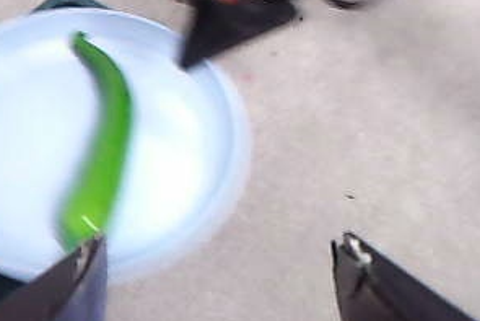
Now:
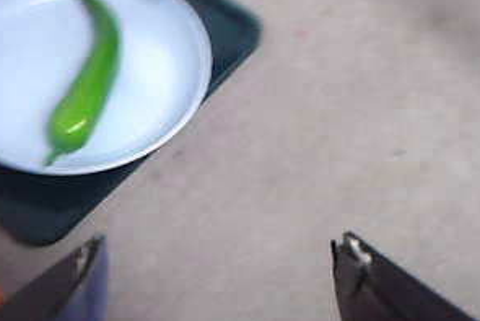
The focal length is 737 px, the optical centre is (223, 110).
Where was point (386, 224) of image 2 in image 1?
hidden
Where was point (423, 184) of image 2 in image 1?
[377, 229]
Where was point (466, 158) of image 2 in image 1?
[418, 199]
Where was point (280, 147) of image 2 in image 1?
[231, 198]
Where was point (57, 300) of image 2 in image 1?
on the gripper
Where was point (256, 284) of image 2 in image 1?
out of view
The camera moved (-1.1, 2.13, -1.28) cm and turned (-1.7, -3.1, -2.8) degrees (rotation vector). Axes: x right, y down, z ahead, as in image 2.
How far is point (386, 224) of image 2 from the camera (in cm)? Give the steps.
Match in image 1: hidden, so can't triangulate
Depth by eye: about 52.1 cm
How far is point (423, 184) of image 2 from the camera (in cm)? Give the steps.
Match in image 1: (377, 229)
Lens distortion: small
Corrected for the turn = (377, 229) rotated by (1.7, 3.1, 2.8) degrees = (413, 216)
Parallax in y = 216 - 184 = 32 px
Pixels from centre = 216 - 110 = 106 px
Depth = (focal length * move down - pixels from centre * move ahead) / parallax = (737 * 2.13 - 106 * (-1.28)) / 32 = (1569.81 - (-135.68)) / 32 = 1705.49 / 32 = 53.3 cm
